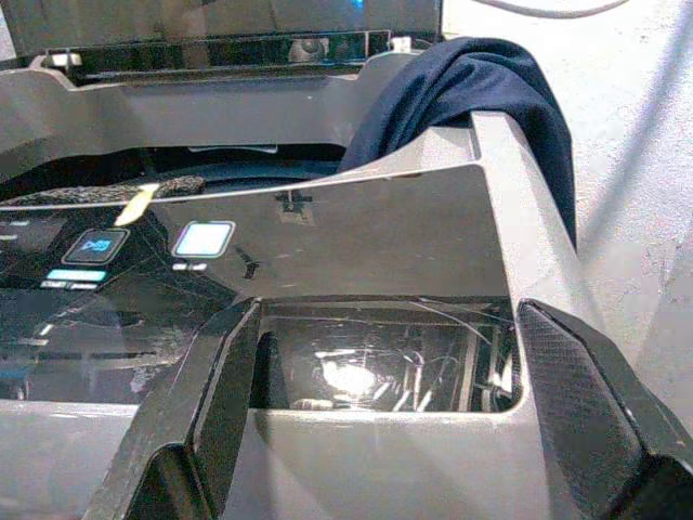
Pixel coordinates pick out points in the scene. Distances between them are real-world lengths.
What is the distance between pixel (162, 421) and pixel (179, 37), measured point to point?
444 mm
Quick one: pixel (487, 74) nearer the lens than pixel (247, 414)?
nope
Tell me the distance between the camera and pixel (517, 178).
157 mm
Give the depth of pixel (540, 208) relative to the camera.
143 mm
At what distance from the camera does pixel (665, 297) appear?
498 mm
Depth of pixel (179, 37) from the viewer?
420 mm
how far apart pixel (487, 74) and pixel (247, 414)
192 mm
